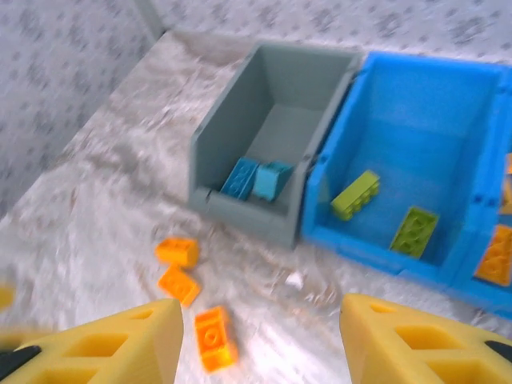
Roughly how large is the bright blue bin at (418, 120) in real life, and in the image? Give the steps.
Real size ~ 25.1 cm
Edge pixels: (388, 272), (417, 56)
Size in the image = sqrt((417 - 388)**2 + (272 - 56)**2) = 218 px
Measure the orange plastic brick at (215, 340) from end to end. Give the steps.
Real size ~ 6.1 cm
Edge pixels: (207, 311), (222, 367)
Size in the image = sqrt((222 - 207)**2 + (367 - 311)**2) = 58 px
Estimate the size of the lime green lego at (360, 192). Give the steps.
Real size ~ 7.0 cm
Edge pixels: (336, 214), (378, 176)
Size in the image = sqrt((378 - 336)**2 + (214 - 176)**2) = 57 px
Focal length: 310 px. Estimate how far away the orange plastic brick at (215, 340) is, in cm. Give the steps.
Distance = focal length * real size / size in the image = 310 * 6.1 / 58 = 32.6 cm
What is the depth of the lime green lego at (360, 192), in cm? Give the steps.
Distance = focal length * real size / size in the image = 310 * 7.0 / 57 = 38.1 cm
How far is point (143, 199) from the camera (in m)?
0.50
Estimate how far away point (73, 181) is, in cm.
56.0
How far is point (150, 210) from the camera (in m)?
0.49
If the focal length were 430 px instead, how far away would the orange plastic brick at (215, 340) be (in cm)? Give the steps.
Distance = focal length * real size / size in the image = 430 * 6.1 / 58 = 45.2 cm
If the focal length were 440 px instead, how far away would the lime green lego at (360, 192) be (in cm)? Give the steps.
Distance = focal length * real size / size in the image = 440 * 7.0 / 57 = 54.0 cm
